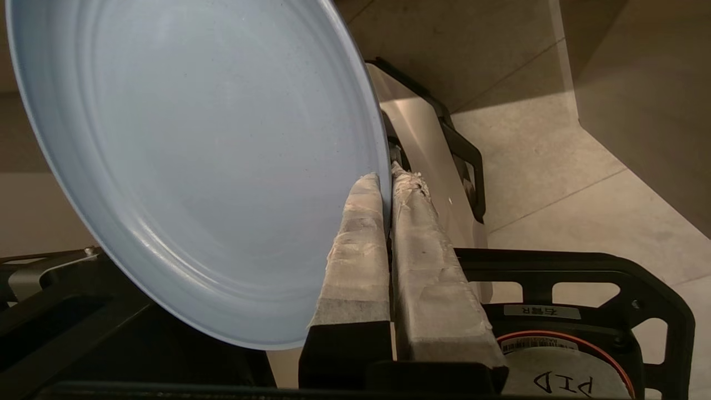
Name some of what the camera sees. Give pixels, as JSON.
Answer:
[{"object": "dish", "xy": [189, 166]}]

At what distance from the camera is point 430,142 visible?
708mm

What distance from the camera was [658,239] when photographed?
88.1 centimetres

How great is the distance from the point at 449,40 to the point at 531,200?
1.485ft

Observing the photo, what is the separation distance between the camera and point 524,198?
93.5cm

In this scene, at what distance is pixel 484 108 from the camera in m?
0.872

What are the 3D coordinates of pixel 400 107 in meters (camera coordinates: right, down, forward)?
(0.084, -0.185, 0.691)

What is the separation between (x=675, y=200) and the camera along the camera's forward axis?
38.1cm

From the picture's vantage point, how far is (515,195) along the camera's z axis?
0.939 m

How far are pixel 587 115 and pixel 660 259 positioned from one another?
47.9cm

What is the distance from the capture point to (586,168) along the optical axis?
0.860 metres

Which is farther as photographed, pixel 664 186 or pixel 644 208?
pixel 644 208

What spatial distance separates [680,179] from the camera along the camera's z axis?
0.361 meters

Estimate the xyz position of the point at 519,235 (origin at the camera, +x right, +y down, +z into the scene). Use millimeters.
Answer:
(447, 86, 984)

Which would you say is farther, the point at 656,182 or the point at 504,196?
the point at 504,196

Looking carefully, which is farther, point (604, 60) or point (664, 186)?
point (604, 60)

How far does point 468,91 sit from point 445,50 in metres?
0.111

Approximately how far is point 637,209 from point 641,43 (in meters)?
0.641
